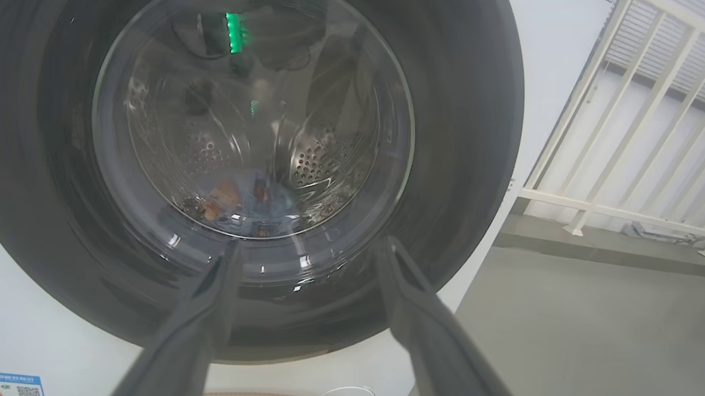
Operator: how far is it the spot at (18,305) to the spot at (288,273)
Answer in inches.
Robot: about 11.5 in
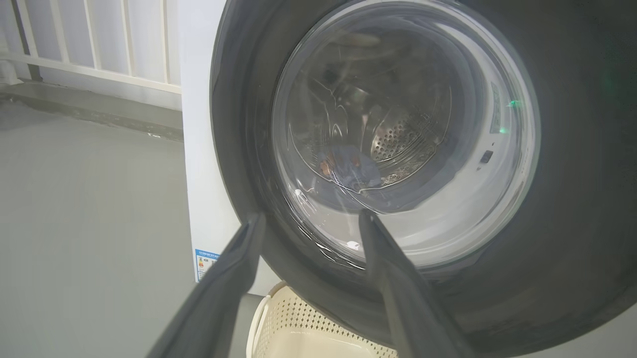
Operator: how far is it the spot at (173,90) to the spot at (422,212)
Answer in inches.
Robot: about 51.9 in
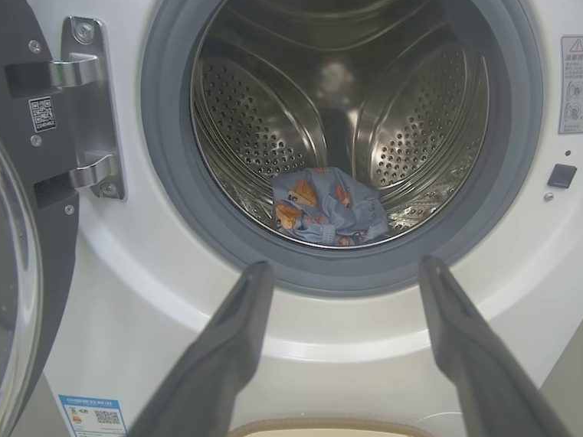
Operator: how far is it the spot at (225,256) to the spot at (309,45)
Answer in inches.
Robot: about 15.4 in
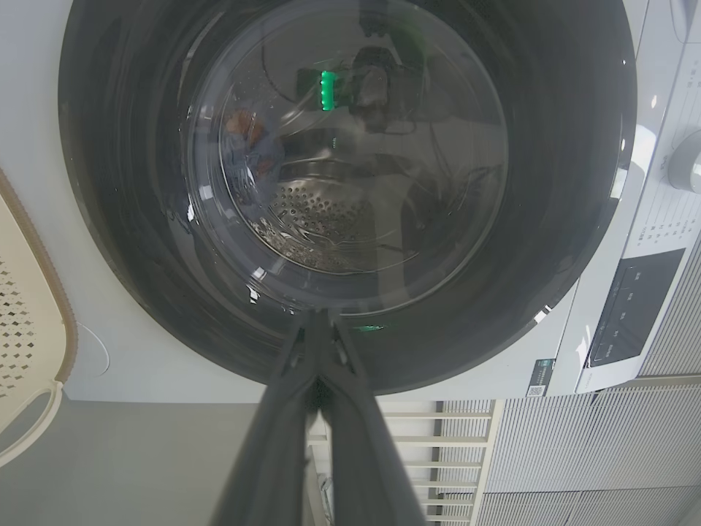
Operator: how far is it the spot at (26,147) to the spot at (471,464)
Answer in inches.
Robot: about 75.0 in
